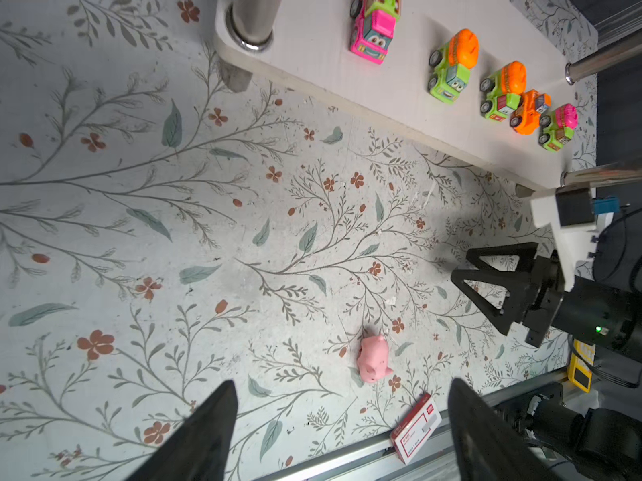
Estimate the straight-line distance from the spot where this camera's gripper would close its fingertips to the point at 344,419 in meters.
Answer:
0.234

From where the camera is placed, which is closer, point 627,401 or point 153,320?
point 153,320

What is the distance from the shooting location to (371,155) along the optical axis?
0.306m

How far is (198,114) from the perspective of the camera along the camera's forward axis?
0.233m

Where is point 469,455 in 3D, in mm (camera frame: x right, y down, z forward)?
(44, 60, 77)

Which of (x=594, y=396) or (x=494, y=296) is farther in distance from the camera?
(x=594, y=396)

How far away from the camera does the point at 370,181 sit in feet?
1.002

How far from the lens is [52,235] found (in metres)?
0.195

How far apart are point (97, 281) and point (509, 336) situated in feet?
1.741

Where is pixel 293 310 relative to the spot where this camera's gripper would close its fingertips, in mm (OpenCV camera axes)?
(-33, 13, 172)

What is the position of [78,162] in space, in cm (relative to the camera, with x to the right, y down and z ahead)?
(-16.7, -5.1, 20.1)

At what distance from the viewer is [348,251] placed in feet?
0.960

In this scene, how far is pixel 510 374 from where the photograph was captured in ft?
1.384

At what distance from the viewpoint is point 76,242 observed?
201mm

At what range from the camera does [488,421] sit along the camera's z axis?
6.9cm

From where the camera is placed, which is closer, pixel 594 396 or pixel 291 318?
pixel 291 318

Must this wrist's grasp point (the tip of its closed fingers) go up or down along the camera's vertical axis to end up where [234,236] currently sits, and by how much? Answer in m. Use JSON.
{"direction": "up", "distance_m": 0.054}

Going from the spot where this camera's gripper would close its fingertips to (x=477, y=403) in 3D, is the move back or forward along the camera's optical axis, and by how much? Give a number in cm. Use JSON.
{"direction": "back", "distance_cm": 1.8}

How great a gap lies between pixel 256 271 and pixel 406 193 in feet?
0.653

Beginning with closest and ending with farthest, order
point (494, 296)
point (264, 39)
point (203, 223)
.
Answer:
point (264, 39) < point (203, 223) < point (494, 296)

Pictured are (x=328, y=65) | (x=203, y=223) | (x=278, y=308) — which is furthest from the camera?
(x=278, y=308)

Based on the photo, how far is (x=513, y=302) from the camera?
259 millimetres

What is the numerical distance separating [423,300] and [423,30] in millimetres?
278

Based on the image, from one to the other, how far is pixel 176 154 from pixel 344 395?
0.881 feet

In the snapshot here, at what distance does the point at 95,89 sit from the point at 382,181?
258 mm

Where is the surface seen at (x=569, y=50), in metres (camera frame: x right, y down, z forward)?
(0.515, -0.369, 0.519)

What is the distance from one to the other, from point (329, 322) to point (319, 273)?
0.163 ft
